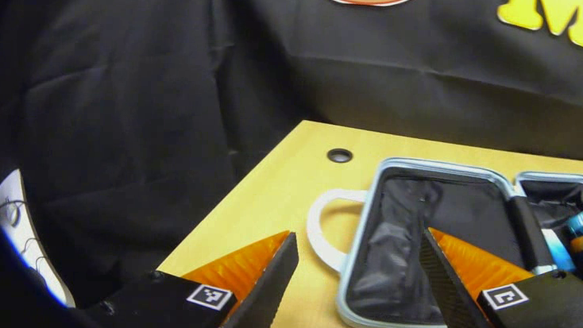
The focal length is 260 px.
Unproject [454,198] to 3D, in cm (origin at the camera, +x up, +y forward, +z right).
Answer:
(-6.4, 29.9, 22.4)

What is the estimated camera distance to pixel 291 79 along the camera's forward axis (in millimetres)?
577

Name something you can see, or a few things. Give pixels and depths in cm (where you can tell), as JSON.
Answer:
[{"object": "bottle", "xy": [577, 225]}, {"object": "open suitcase", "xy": [367, 316], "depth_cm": 18.8}, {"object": "wooden table", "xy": [272, 180], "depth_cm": 42.7}]

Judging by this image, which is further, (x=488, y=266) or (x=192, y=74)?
(x=192, y=74)

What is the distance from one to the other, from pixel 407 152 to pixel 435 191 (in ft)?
0.589

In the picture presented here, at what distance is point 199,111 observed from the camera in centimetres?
59.0

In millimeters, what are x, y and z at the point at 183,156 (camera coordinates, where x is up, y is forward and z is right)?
(11, 623, -286)

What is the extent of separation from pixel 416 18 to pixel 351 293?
544 millimetres

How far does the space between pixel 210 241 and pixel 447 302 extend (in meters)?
0.301

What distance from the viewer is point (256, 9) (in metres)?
0.484

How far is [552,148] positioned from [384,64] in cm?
51.3

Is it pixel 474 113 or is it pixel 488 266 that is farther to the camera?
pixel 474 113

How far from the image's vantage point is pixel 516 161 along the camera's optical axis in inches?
15.95

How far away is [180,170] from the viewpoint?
0.634m

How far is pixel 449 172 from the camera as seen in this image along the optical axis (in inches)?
12.92

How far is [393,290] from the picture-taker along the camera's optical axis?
210 millimetres

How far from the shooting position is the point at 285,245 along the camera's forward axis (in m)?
0.133

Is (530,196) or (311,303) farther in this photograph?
(530,196)
